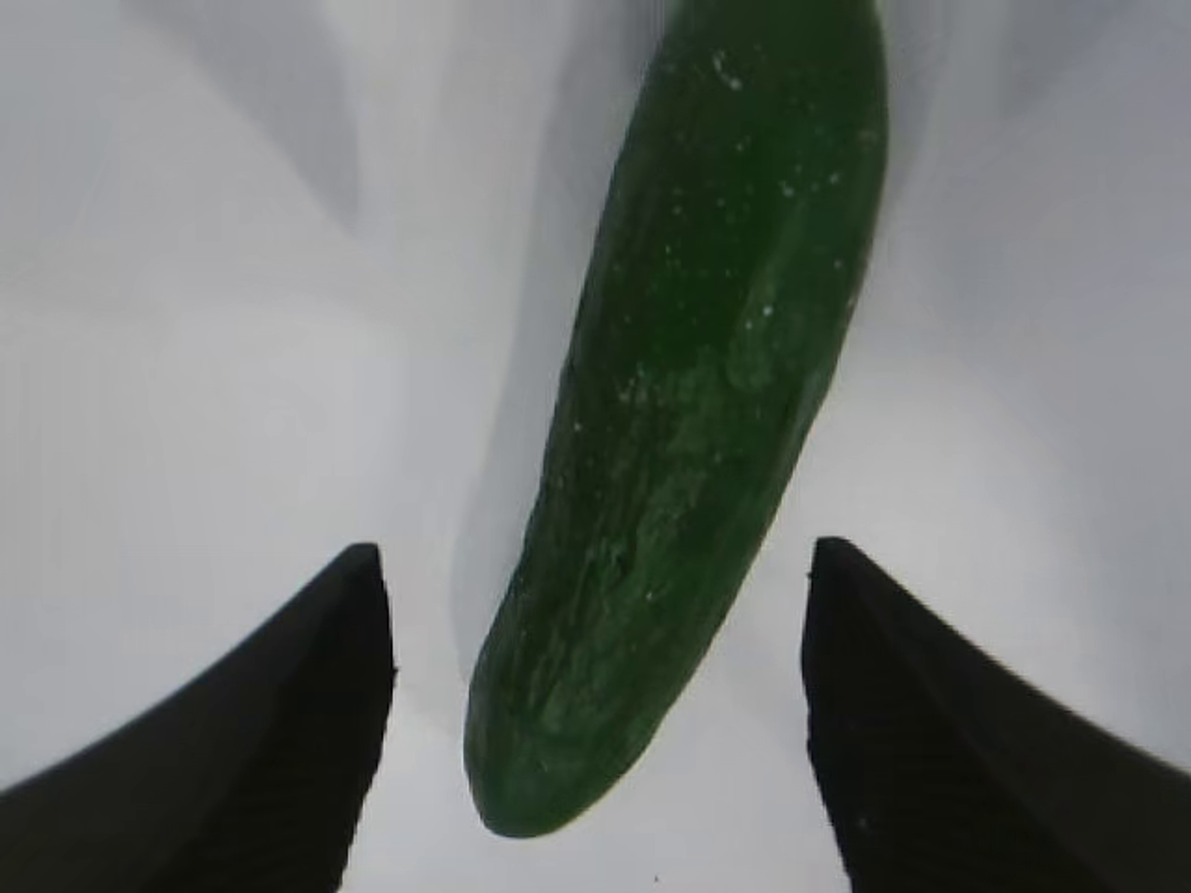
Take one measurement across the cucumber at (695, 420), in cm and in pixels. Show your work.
True span ≈ 3.9 cm
Opposite edges: (560, 382), (799, 449)
Span in the image = √((799 − 560)² + (449 − 382)²) = 248 px
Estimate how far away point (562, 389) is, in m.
0.151
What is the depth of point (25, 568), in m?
0.217
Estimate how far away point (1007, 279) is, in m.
0.163
